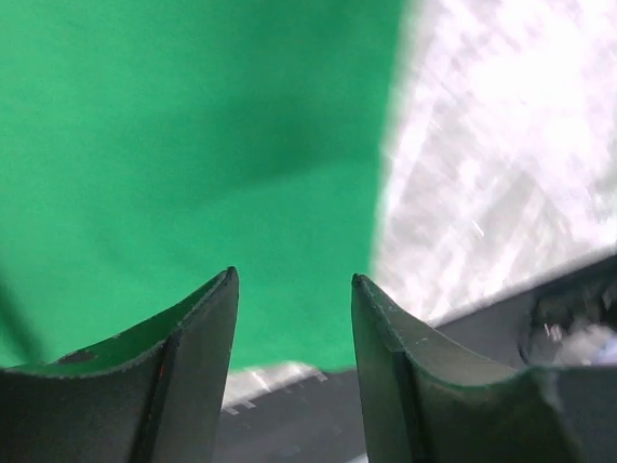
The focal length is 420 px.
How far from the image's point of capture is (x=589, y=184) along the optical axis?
12.48 inches

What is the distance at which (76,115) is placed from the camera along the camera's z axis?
164 mm

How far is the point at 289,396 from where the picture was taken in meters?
0.292

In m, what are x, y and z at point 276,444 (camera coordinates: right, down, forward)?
(-0.024, 0.156, 0.309)

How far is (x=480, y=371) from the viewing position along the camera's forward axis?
0.222ft

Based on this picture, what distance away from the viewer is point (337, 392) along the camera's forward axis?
309 mm

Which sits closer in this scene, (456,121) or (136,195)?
(136,195)

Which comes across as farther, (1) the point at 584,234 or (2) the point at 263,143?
(1) the point at 584,234

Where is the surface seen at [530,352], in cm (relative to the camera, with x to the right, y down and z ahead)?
(20.2, 11.0, 38.1)

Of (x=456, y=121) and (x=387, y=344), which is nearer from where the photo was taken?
(x=387, y=344)

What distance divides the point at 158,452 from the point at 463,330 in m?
0.307

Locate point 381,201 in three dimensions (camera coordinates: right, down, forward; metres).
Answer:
(0.043, -0.017, 0.246)

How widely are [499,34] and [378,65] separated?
76 mm

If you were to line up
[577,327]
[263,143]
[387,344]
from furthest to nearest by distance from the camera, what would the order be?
[577,327]
[263,143]
[387,344]

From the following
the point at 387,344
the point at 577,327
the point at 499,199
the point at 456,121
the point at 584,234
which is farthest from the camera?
the point at 577,327

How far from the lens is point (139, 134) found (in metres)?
0.176

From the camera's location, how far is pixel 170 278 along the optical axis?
0.708 ft

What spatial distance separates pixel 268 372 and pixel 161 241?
0.122 metres

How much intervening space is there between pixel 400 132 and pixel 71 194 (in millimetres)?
163

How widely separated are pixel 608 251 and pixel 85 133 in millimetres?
417

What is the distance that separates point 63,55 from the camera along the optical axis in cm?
15.4

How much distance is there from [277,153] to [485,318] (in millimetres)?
238

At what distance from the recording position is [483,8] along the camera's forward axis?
21.4 centimetres
